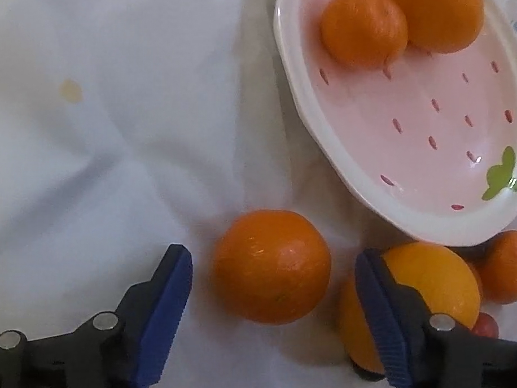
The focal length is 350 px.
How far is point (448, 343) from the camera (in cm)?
6.6
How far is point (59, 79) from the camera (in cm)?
10.9
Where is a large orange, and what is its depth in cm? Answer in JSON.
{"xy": [271, 260], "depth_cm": 11.3}
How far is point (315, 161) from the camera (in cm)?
15.0
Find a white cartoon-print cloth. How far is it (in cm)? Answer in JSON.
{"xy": [83, 102], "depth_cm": 11.6}
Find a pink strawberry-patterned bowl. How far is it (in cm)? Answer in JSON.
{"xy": [434, 140], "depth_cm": 18.6}
